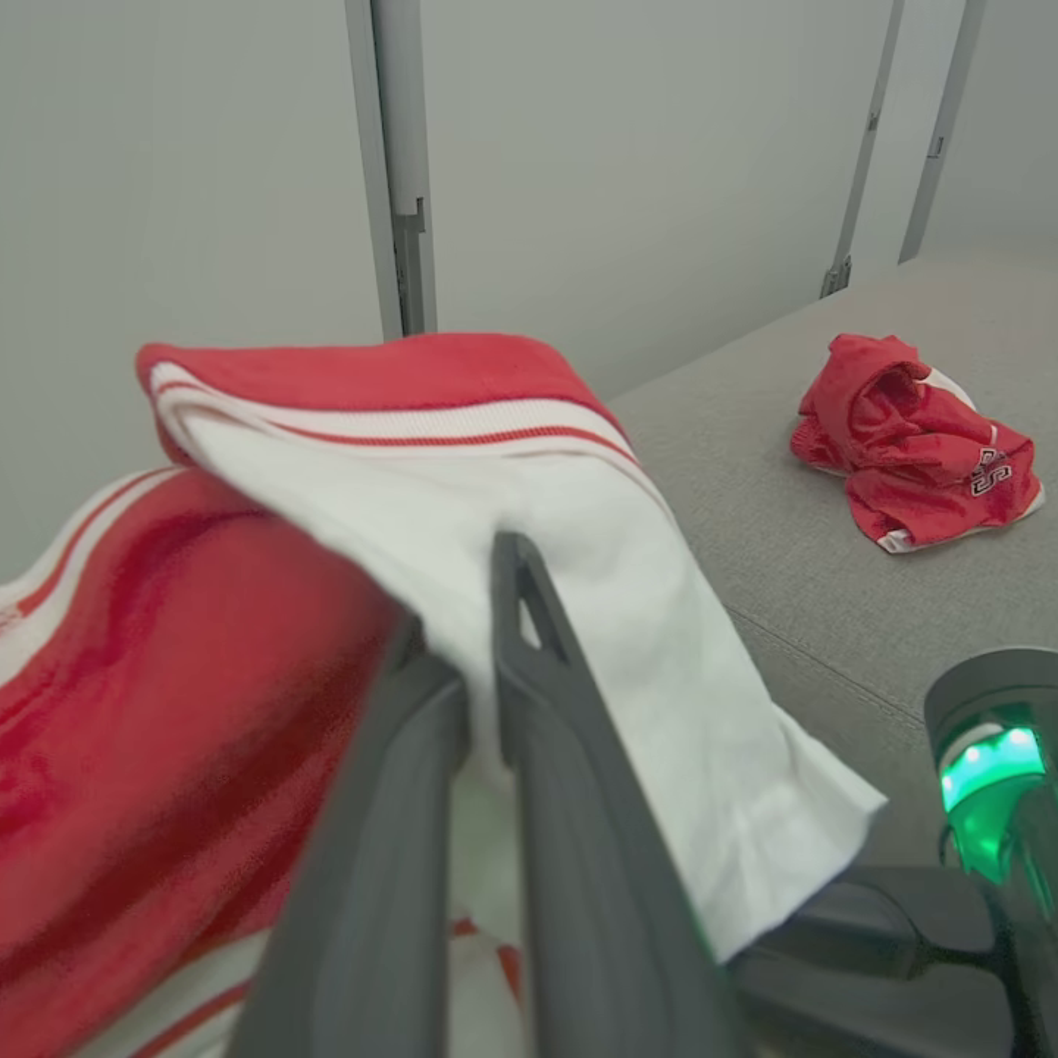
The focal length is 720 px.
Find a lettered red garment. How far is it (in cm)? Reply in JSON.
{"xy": [913, 441], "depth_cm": 46.4}
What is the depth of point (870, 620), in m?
0.422
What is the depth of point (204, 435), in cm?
10.5
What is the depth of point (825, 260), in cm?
142.7
